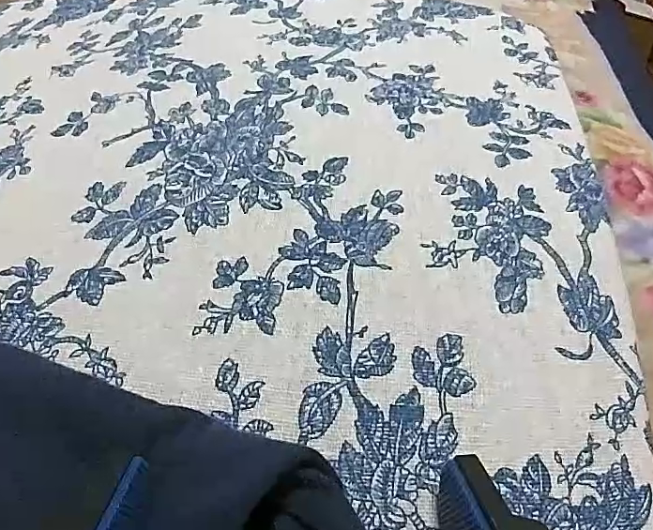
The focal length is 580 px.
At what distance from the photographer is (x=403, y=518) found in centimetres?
11.0

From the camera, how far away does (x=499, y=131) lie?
0.572 ft

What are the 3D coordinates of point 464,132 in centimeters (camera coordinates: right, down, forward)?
(4.2, -4.1, 17.3)

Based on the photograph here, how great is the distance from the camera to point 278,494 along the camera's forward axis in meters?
0.105

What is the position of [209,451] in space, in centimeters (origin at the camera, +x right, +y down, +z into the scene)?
(-2.3, 3.6, 10.8)

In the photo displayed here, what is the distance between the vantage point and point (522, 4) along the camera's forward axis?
0.988 metres

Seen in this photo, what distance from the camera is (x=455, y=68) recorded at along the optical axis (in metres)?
0.200

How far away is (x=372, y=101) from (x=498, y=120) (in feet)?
0.132

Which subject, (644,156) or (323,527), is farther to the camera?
(644,156)

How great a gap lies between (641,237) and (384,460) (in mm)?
495

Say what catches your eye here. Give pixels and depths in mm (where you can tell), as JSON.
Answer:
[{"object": "floral bedspread", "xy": [206, 148]}, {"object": "beige blanket", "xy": [647, 204], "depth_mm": 554}]

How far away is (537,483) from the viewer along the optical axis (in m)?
0.114

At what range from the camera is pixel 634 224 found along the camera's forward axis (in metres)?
0.526

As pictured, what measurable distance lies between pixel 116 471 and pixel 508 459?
0.080m

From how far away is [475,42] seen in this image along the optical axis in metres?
0.215

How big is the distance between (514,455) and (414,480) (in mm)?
23
